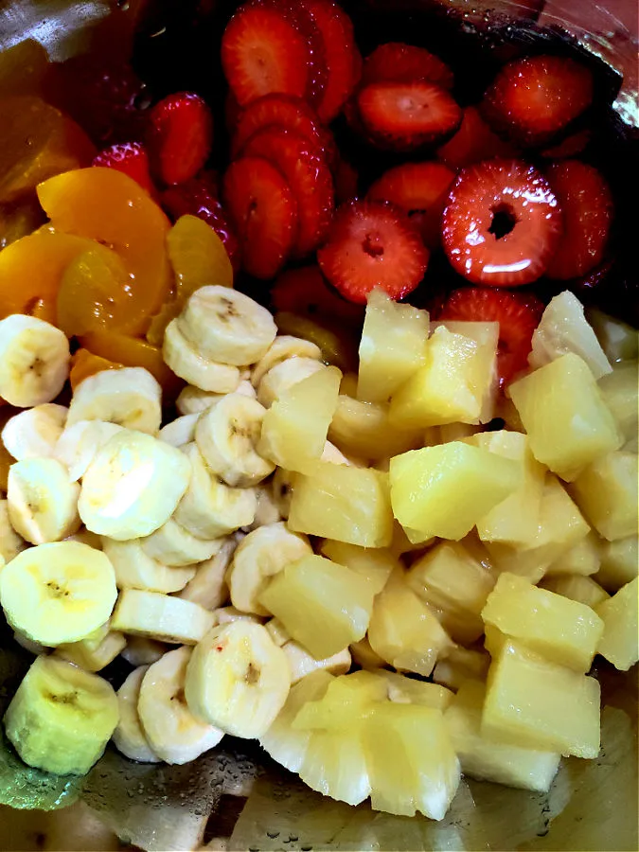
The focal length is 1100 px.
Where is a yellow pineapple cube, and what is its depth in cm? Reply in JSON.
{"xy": [565, 416], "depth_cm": 25.9}
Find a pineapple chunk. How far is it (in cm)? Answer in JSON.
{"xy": [449, 488], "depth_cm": 25.2}
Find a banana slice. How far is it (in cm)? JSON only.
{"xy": [238, 679], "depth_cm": 26.0}
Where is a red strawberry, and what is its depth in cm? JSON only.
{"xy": [501, 223], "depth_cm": 30.1}
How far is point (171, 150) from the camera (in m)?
0.314
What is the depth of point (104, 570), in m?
0.261
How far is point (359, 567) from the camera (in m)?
0.271
